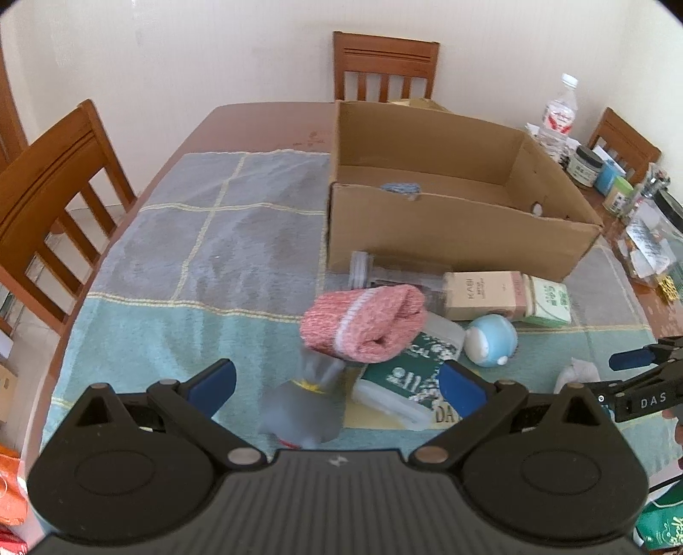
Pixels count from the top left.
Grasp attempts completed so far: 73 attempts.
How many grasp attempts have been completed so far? 73 attempts.
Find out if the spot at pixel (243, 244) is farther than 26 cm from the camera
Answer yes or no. yes
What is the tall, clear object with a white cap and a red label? It is a plastic bottle.
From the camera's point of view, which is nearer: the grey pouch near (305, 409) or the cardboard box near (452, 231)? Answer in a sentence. The closer one is the grey pouch.
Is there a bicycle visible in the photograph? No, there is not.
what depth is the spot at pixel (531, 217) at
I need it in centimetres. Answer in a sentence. It's about 24.0 cm away.
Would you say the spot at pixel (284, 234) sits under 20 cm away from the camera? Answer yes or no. no
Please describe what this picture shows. A robotic gripper faces a table covered with a grey and teal cloth, on which an open carton and various small items are placed, with wooden chairs around it.
